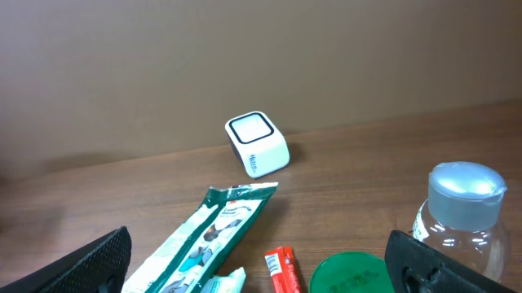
Prompt: Is the package at (x=176, y=269) less than 0.1 meters from where the fingers end?
A: No
B: Yes
Response: A

Prompt: distance camera the long red packet
A: 0.301 meters
B: 0.649 meters
C: 1.400 meters
Response: A

Prompt: Looking at the image, is the long red packet situated on the gripper's left or right?
A: left
B: right
Response: B

Prompt: What is the up/down distance the TCP must travel in the tool frame to align with the long red packet?
A: down by 0.172 meters
B: up by 0.172 meters
Response: A

